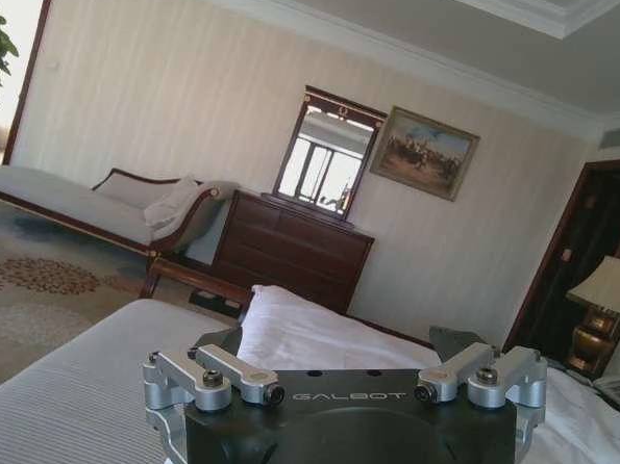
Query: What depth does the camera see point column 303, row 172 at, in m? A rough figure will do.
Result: 3.6
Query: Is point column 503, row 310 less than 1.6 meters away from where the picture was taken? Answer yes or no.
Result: no
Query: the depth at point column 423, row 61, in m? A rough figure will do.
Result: 3.5
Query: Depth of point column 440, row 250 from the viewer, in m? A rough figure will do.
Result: 3.7
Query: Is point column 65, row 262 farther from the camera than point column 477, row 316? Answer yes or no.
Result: no
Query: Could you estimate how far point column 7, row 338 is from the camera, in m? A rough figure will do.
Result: 1.8
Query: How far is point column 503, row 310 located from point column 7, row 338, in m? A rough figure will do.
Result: 3.7
